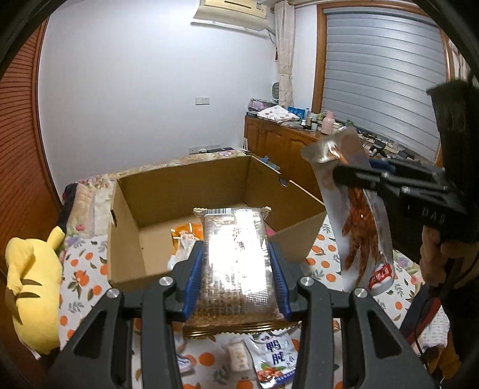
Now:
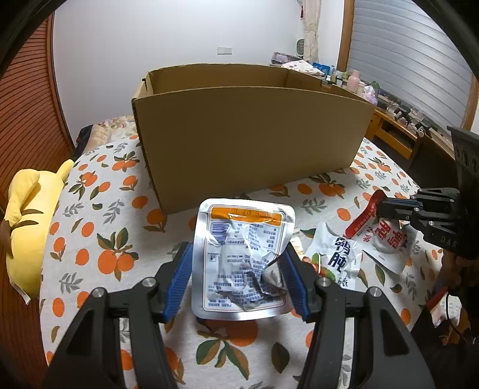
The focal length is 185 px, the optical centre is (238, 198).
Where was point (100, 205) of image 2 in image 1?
hidden
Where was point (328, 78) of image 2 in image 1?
[303, 123]
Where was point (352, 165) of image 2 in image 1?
[309, 255]
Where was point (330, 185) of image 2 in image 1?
hidden
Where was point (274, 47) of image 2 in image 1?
[250, 93]
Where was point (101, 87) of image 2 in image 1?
[85, 136]
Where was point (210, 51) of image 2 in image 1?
[188, 102]
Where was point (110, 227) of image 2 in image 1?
hidden
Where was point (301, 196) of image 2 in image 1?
hidden
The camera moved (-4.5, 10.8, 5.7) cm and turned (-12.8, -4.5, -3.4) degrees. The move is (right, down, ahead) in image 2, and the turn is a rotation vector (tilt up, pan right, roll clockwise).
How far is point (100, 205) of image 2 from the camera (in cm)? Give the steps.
In image 1: hidden, so can't triangulate
Estimated depth ~ 18.7 cm
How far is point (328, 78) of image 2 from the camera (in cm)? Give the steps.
In image 1: (303, 123)
Lens distortion: too large to triangulate
Estimated depth ~ 140.0 cm
